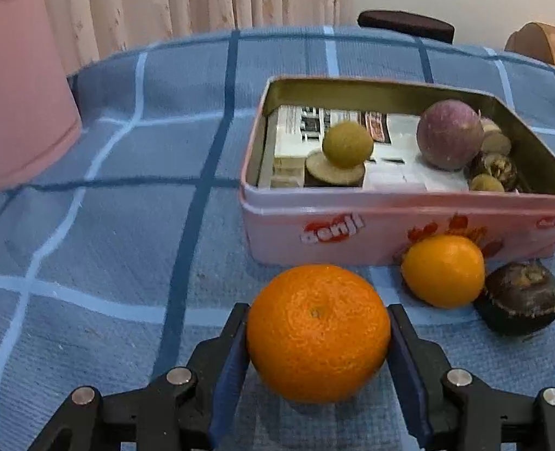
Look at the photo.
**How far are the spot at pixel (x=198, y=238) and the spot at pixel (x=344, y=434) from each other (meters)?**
roughly 0.129 metres

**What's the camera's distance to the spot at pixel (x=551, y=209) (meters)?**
roughly 0.136 metres

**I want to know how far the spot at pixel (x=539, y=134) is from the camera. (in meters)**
roughly 0.275 metres

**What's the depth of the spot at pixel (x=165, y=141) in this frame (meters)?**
roughly 0.277 metres

